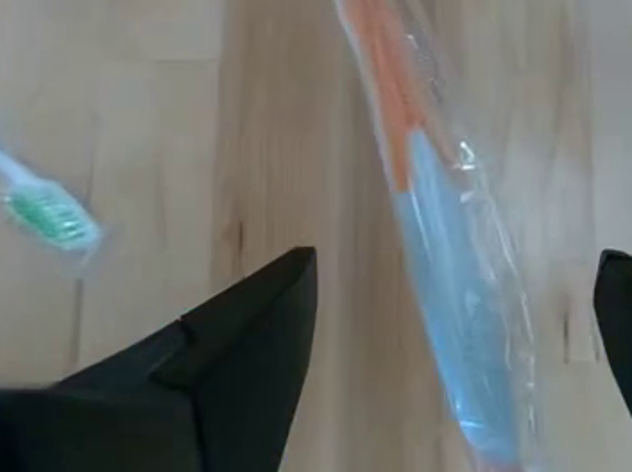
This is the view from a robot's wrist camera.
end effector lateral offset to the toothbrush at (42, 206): 5.3 inches to the left.
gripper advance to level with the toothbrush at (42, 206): 3.3 inches.
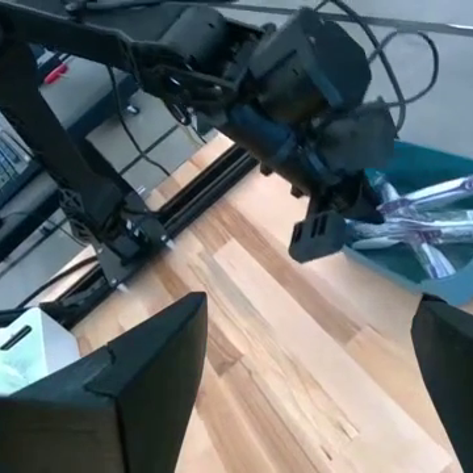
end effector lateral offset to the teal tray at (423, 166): 6.5 inches to the right.
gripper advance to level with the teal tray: 15.8 inches.
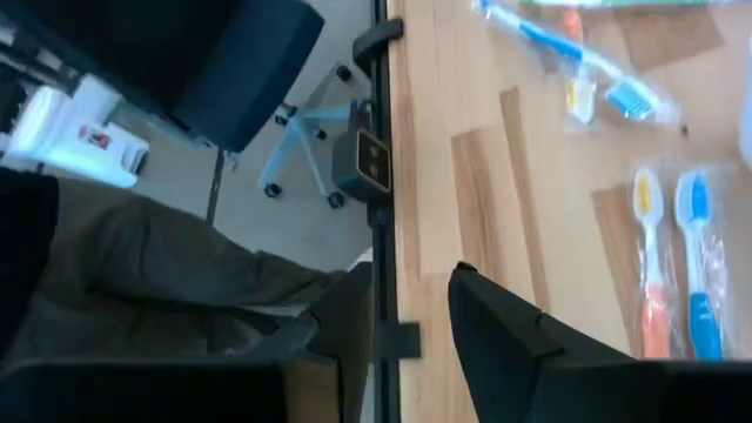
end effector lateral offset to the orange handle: 5.4 inches to the right.
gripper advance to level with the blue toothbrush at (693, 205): 3.8 inches.
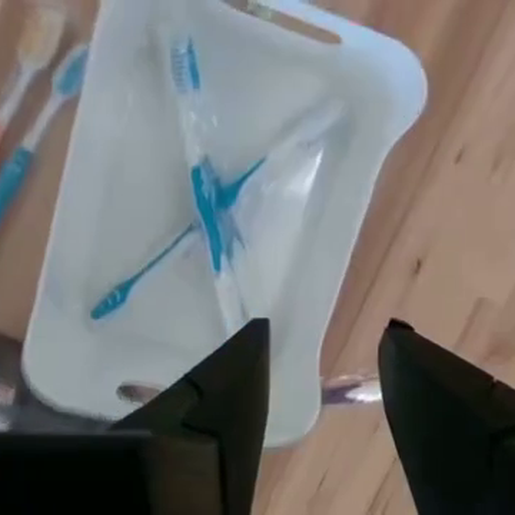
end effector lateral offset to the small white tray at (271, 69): 0.7 inches to the left.
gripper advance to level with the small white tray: 7.1 inches.
